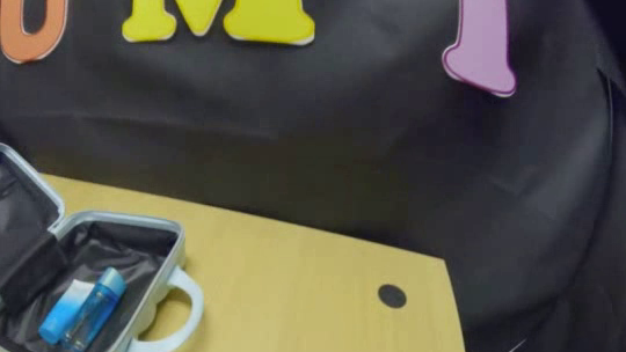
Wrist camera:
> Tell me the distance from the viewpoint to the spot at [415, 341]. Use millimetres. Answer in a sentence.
Relative to the camera, the spot at [415, 341] sits at a depth of 524 mm.
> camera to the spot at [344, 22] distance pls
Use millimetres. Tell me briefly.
The spot at [344, 22] sits 626 mm from the camera.
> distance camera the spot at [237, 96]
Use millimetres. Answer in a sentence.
Along the camera's viewing axis, the spot at [237, 96] is 690 mm out.
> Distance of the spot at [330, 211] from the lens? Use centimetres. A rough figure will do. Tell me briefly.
The depth of the spot at [330, 211] is 78 cm.
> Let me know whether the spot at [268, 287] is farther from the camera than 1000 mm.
No
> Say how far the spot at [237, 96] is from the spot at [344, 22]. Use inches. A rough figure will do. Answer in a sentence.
The vector from the spot at [237, 96] to the spot at [344, 22] has a length of 10 in.
